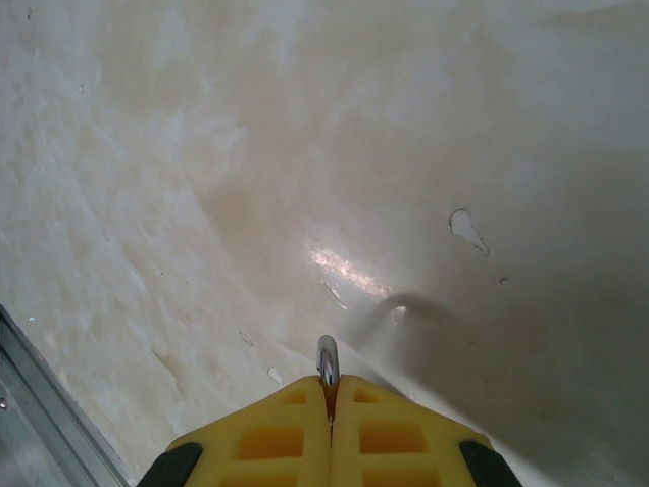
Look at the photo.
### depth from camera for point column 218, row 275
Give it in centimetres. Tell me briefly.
Relative to the camera, point column 218, row 275 sits at a depth of 14.4cm.

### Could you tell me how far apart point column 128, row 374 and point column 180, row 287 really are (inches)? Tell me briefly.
The direct distance between point column 128, row 374 and point column 180, row 287 works out to 2.7in.

